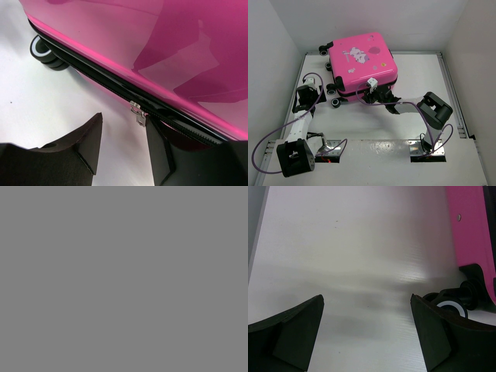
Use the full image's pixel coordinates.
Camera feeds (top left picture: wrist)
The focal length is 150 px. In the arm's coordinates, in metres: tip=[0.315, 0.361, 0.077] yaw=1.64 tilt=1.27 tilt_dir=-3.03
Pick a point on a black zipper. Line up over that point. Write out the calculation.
Black zipper: pixel (96, 79)
Going straight down, the gripper lands at: (131, 131)
Error right in the picture ~ -0.020 m
Error up in the picture ~ 0.027 m
Picture right, in the arm's axes = (cos(yaw), sin(yaw)) = (cos(1.64), sin(1.64)) = (-0.069, 0.998)
Picture up, in the arm's axes = (-sin(yaw), cos(yaw)) = (-0.998, -0.069)
Move = error right * picture right + error up * picture up = -0.020 * (-0.069, 0.998) + 0.027 * (-0.998, -0.069) = (-0.026, -0.022) m
Target = tip + move = (0.315, 0.361) + (-0.026, -0.022) = (0.289, 0.339) m
Length of the move = sqrt((-0.026)**2 + (-0.022)**2) = 0.034 m
Lined up already (within 0.02 m)? 0.034 >= 0.02, so no
